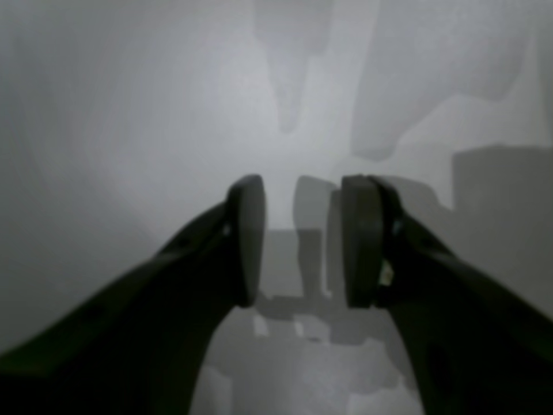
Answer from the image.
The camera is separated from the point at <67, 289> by 20.1 centimeters.
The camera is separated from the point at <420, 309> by 7.7 centimeters.
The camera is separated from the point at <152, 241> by 16.7 centimeters.
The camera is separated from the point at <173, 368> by 7.5 centimeters.
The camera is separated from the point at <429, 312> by 7.3 centimeters.
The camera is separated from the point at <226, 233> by 9.1 centimeters.
